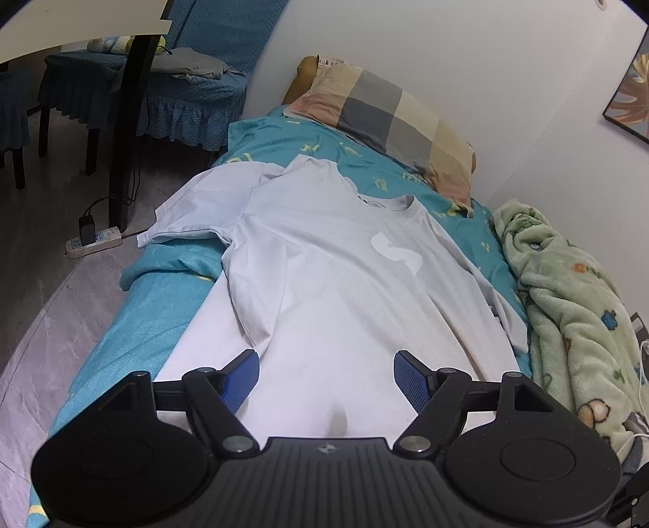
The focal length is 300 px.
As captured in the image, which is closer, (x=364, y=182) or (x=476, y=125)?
(x=364, y=182)

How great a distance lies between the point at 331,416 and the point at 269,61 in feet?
4.328

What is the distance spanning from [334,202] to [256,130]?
344 mm

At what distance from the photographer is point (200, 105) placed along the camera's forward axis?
751mm

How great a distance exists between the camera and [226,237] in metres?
0.301

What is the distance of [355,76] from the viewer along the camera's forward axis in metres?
0.894

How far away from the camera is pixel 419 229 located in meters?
0.556

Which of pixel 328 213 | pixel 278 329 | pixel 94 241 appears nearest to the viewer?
pixel 278 329

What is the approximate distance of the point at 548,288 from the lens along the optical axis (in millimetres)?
587

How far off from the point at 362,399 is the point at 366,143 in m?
0.812

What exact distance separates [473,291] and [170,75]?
0.960 metres

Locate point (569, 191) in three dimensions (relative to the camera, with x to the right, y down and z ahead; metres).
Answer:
(1.011, -0.380, 0.917)

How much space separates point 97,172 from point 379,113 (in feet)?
3.443

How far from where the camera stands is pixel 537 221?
0.819 metres

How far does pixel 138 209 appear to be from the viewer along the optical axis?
32.63 inches

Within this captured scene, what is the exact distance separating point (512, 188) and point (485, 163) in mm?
189

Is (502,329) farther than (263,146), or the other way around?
(263,146)

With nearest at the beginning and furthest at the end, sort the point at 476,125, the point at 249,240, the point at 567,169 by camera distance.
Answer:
the point at 249,240 < the point at 567,169 < the point at 476,125

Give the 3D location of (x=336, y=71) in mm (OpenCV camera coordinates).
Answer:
(30, -760, 896)

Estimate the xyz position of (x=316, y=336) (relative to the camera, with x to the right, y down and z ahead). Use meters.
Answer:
(-0.011, 0.050, 0.280)

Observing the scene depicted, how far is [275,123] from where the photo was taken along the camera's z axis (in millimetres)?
676

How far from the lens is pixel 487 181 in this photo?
52.51 inches

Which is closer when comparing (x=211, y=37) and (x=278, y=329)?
(x=278, y=329)
